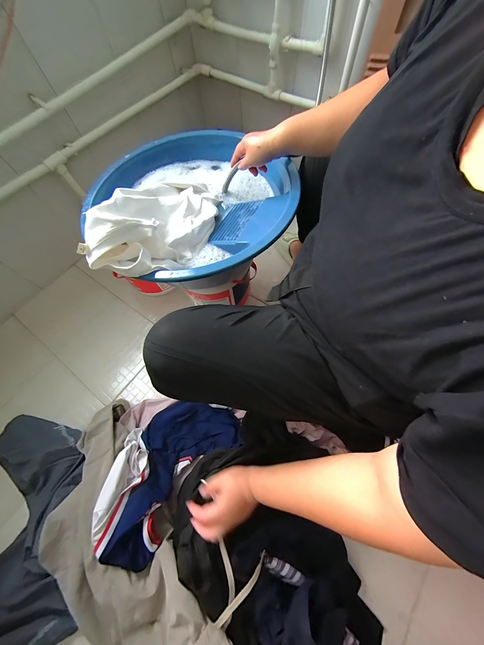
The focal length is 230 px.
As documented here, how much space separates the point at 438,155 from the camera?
0.158m

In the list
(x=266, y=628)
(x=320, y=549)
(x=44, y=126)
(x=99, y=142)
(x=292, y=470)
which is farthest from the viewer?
(x=99, y=142)

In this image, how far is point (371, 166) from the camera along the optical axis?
19.8 cm

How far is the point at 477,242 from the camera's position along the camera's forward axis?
130mm

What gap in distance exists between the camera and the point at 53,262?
3.226 feet

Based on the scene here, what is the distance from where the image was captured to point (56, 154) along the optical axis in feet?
2.527

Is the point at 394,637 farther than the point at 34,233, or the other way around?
the point at 34,233

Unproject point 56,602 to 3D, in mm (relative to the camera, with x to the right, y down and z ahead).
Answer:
(-431, 652, 533)

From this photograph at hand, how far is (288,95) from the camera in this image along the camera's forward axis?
2.752 ft

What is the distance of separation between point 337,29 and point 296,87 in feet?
0.547

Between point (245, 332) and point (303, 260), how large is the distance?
0.146m

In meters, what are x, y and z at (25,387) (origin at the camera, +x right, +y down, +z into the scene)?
(-0.747, 0.224, 0.790)

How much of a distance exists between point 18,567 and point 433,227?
1026mm

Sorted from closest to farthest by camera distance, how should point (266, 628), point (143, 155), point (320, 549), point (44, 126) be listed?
1. point (266, 628)
2. point (320, 549)
3. point (143, 155)
4. point (44, 126)

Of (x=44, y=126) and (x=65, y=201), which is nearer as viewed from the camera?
(x=44, y=126)

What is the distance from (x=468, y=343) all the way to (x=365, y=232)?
0.360ft

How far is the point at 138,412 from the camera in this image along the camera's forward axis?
710mm

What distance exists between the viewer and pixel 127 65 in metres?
0.726

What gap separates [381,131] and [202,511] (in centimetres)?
53.4

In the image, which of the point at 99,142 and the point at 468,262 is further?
the point at 99,142

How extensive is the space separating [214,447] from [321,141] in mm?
748

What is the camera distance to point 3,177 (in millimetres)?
757

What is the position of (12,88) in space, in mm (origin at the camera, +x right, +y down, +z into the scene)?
(-644, -656, 642)
